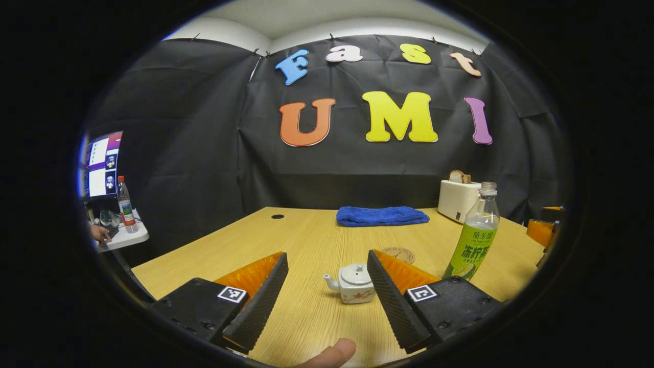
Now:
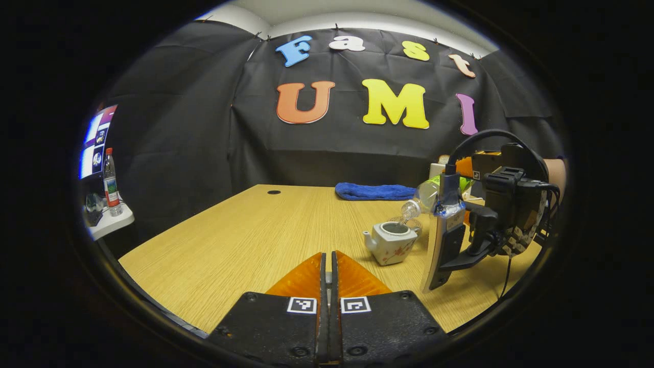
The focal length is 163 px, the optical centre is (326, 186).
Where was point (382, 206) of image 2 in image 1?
[381, 233]
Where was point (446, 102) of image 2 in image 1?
[455, 108]
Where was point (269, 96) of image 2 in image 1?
[272, 118]
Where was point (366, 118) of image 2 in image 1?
[369, 136]
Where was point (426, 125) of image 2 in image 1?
[434, 138]
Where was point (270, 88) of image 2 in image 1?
[273, 109]
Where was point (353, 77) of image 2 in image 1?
[353, 91]
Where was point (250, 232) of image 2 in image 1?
[242, 260]
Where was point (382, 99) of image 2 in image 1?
[384, 113]
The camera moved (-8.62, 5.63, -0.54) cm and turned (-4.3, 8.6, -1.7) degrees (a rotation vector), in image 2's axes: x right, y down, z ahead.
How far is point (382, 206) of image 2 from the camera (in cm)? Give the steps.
Same point in image 1: (381, 233)
Lens distortion: too large to triangulate
Estimated depth ≈ 47.6 cm
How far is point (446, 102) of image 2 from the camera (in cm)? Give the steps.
Same point in image 1: (455, 108)
Lens distortion: too large to triangulate
Estimated depth ≈ 56.5 cm
